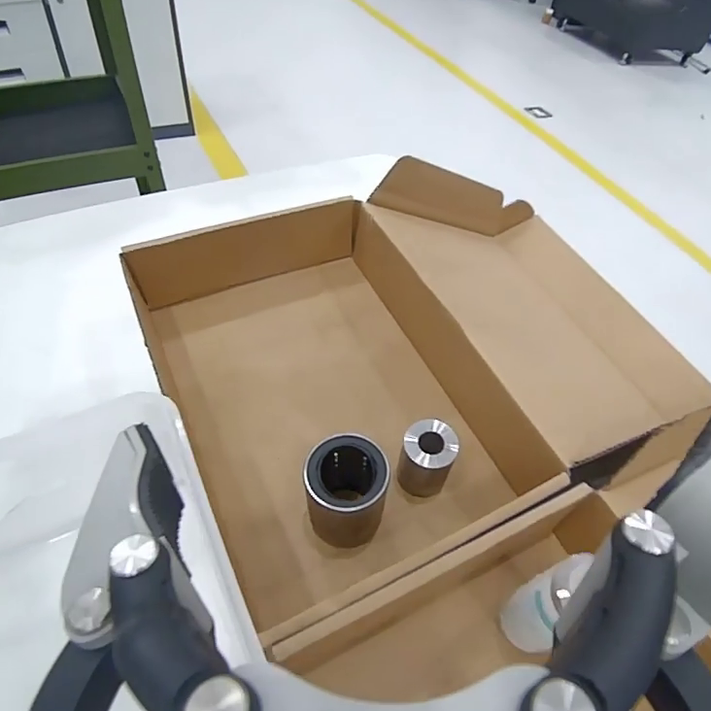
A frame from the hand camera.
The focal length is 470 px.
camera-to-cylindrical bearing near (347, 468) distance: 0.30 m.
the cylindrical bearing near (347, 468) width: 0.05 m.
